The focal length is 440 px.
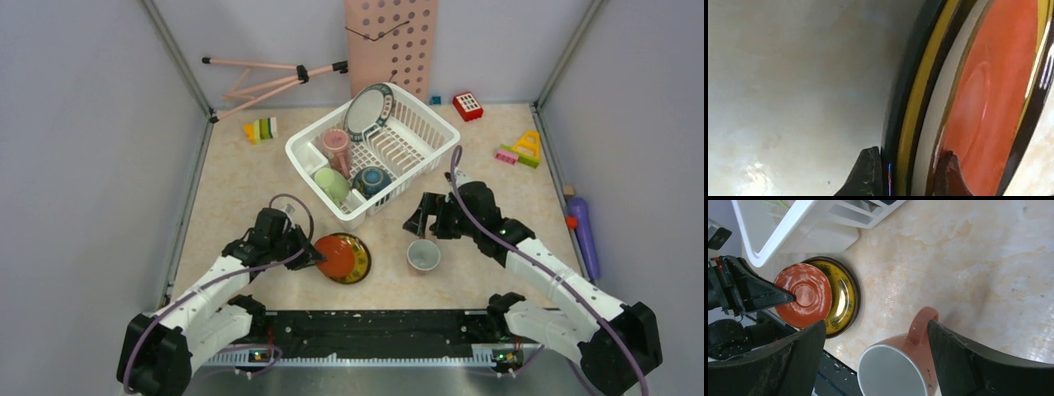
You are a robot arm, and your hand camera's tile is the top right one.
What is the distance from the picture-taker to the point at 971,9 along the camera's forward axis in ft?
0.40

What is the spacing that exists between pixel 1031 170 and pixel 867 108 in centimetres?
18.0

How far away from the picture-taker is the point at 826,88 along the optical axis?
173 mm

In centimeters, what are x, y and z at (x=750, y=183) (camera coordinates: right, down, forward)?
(-5.1, 3.4, 17.3)

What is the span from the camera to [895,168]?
0.410 feet

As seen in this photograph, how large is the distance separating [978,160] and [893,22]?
0.07 metres

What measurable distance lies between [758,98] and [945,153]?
69 mm

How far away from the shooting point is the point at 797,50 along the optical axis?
0.516ft

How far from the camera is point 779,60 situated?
0.15 metres

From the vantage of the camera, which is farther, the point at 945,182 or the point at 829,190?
the point at 829,190

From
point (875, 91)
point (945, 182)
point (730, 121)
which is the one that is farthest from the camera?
point (875, 91)

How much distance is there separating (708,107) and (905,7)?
0.271 feet

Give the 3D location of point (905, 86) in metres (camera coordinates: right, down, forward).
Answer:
(0.007, -0.003, 0.121)

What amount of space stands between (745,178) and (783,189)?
20 millimetres

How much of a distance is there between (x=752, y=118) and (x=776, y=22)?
3.6cm

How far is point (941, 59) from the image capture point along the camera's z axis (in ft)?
0.39

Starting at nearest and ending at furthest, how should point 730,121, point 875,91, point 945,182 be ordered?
1. point 945,182
2. point 730,121
3. point 875,91

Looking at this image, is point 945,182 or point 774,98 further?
point 774,98

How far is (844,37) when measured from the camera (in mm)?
166

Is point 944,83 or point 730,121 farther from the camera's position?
point 730,121

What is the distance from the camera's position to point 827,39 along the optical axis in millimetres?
162

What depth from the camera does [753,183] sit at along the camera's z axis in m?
0.17

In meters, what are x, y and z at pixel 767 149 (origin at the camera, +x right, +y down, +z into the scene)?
(-0.043, 0.020, 0.170)
